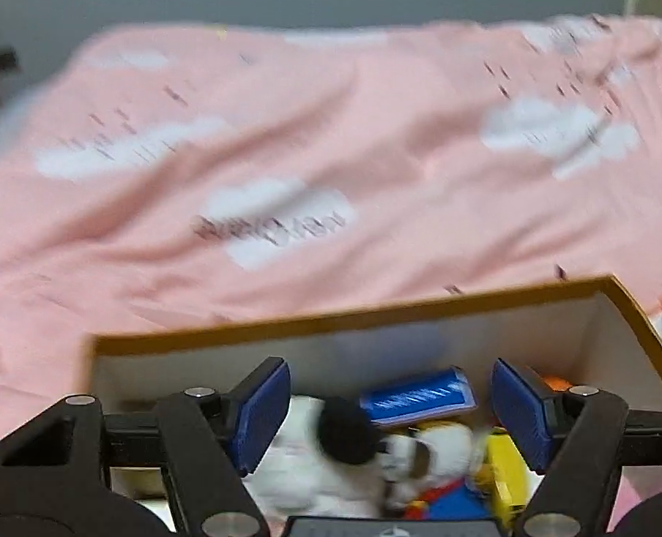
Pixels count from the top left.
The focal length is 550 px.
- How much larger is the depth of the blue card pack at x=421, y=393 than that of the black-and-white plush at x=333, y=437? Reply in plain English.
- Relative to the black-and-white plush at x=333, y=437, the blue card pack at x=421, y=393 is further back by 1.7 in.
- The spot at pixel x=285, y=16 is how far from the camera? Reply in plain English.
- Seen from the camera, the spot at pixel x=285, y=16 lies at a depth of 67.4 in.
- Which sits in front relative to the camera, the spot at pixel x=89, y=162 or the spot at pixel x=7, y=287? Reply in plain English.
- Between the spot at pixel x=89, y=162 and the spot at pixel x=7, y=287, the one closer to the camera is the spot at pixel x=7, y=287.
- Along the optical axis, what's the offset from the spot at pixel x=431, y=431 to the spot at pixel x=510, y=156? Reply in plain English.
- The depth of the spot at pixel x=510, y=156 exceeds that of the spot at pixel x=431, y=431 by 10.9 in.
